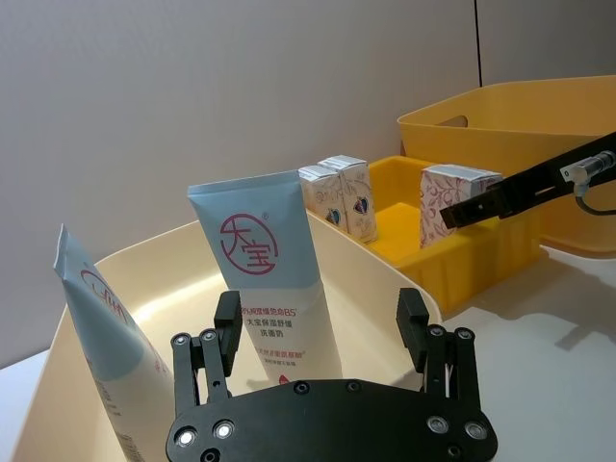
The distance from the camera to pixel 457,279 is 315 mm.
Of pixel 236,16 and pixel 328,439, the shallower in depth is pixel 328,439.
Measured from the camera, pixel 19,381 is 401 mm away.
